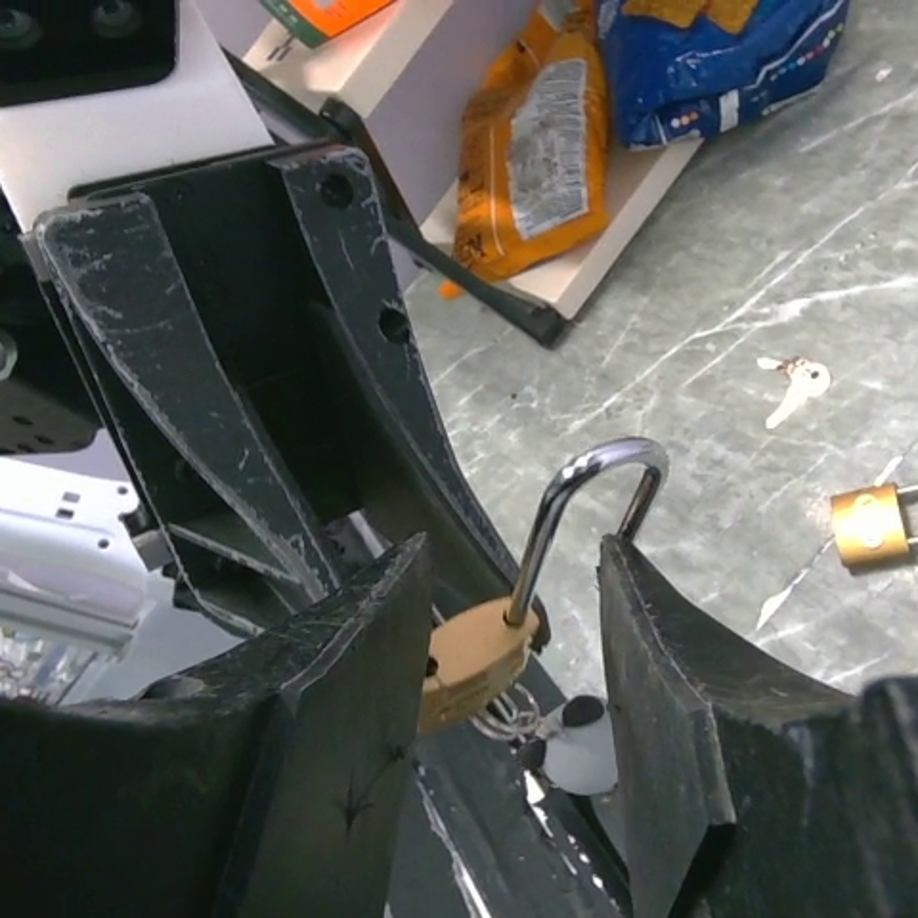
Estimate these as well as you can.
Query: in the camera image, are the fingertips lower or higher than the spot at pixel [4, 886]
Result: The fingertips are higher in the camera image.
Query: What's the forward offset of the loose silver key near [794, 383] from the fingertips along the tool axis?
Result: 22.6 centimeters ahead.
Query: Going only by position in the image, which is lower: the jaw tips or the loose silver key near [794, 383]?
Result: In the image, the jaw tips appear lower than the loose silver key near [794, 383].
